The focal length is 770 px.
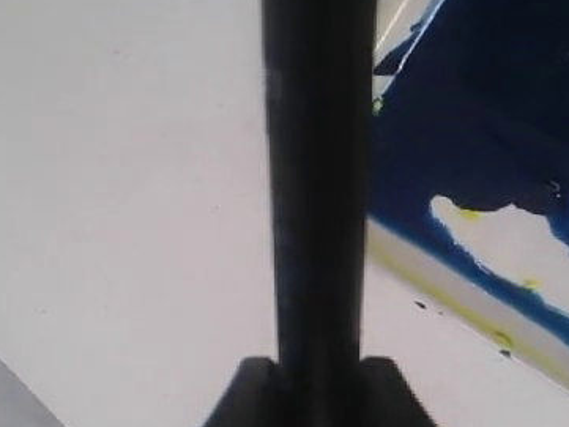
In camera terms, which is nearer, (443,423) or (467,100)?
(467,100)

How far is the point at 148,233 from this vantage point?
1.140 ft

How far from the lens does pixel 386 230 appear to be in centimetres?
26.9

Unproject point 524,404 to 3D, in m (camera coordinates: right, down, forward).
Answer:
(0.096, 0.076, 0.309)

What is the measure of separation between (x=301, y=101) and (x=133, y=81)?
22.1 cm

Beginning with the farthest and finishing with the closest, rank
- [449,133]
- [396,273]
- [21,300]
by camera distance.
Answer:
1. [21,300]
2. [396,273]
3. [449,133]

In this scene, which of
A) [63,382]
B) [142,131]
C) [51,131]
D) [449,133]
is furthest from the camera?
[63,382]

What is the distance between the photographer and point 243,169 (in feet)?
0.948

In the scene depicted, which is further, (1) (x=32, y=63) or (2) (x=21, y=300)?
(2) (x=21, y=300)

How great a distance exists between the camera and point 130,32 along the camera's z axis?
0.887 ft

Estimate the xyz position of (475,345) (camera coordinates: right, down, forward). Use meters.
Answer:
(0.073, 0.051, 0.297)

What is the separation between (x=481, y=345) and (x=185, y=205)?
13.1 cm

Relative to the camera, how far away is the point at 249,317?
1.163 ft

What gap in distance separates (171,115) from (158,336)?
15.8cm

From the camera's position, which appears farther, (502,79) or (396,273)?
(396,273)

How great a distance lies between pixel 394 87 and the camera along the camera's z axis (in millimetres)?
230

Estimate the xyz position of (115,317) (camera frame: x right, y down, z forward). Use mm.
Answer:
(-89, 55, 415)

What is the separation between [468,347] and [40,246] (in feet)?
0.734

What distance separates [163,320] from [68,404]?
0.177 meters

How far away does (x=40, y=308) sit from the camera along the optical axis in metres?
0.451

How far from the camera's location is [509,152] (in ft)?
0.743

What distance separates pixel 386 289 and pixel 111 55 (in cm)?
13.5

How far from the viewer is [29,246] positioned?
406mm
